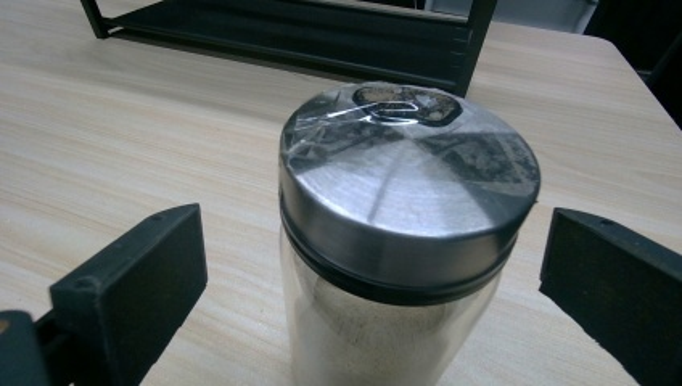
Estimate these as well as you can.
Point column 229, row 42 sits 37.6 centimetres from the camera.
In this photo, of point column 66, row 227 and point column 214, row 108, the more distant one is point column 214, row 108.
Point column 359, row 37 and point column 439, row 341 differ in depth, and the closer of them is point column 439, row 341.
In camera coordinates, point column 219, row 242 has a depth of 19.5 centimetres.
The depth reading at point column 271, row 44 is 37.6 centimetres.
